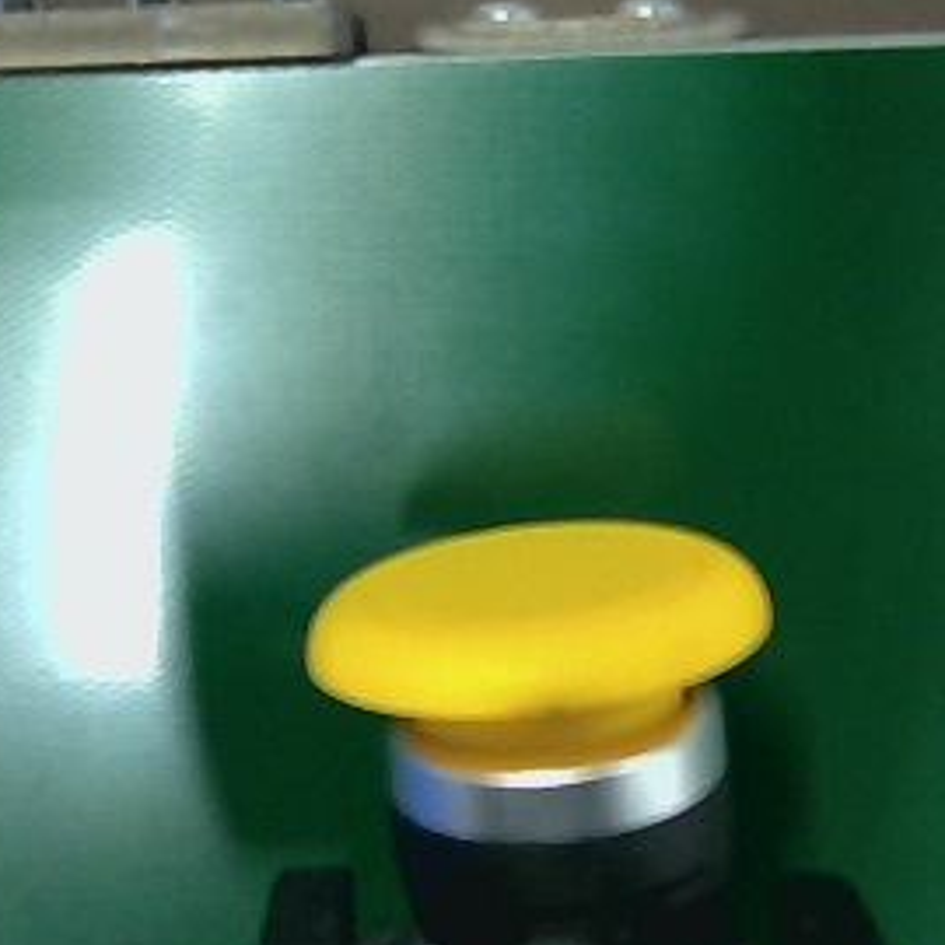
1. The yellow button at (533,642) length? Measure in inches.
1.6 in
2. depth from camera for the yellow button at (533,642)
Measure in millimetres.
143 mm
